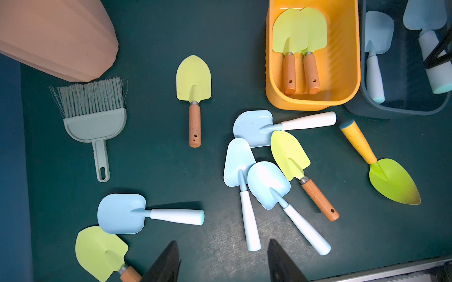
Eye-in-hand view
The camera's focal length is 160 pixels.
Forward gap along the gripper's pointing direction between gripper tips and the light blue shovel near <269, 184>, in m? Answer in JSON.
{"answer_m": 0.187}
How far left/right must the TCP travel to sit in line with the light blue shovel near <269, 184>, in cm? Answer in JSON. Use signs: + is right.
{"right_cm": 9.0}
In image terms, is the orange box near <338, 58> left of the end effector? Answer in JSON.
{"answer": false}
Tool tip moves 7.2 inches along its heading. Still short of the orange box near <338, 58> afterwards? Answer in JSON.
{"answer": true}
